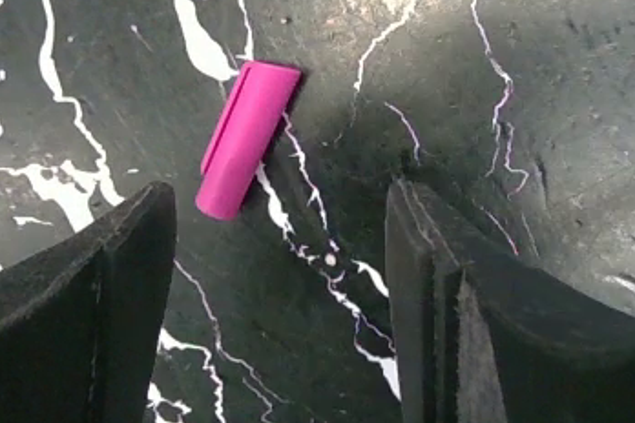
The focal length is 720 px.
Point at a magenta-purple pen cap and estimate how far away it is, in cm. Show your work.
Location: (263, 90)
Endpoints: (205, 214), (275, 64)
Size in pixels = √((275 - 205)² + (214 - 64)²) = 166 px
True size ≈ 4.2 cm
Depth = focal length × true size / size in pixels = 720 × 4.2 / 166 = 18.2 cm
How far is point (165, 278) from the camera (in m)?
0.135
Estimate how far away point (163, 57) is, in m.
0.186
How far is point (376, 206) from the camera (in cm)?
17.8
